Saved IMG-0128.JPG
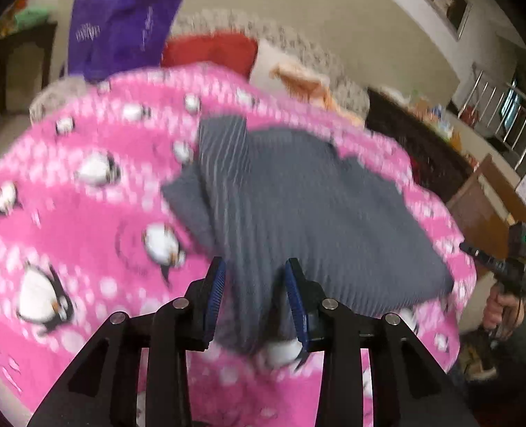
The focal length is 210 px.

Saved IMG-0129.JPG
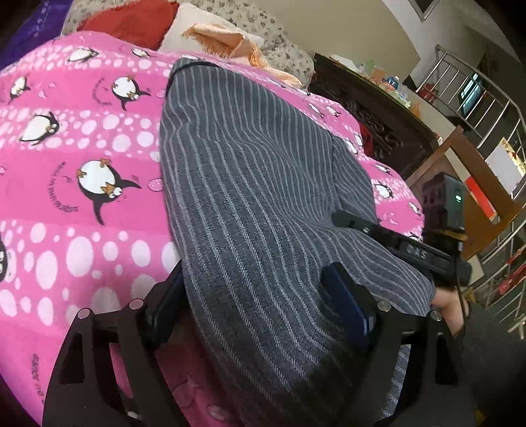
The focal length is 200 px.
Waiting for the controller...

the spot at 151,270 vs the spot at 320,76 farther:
the spot at 320,76
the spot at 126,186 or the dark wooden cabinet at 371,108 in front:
the spot at 126,186
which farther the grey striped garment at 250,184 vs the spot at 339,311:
the grey striped garment at 250,184
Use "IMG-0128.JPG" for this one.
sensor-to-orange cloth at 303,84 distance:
76.2 cm
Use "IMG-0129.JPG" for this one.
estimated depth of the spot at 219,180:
11.6 cm
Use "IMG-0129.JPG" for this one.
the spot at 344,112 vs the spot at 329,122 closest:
the spot at 329,122
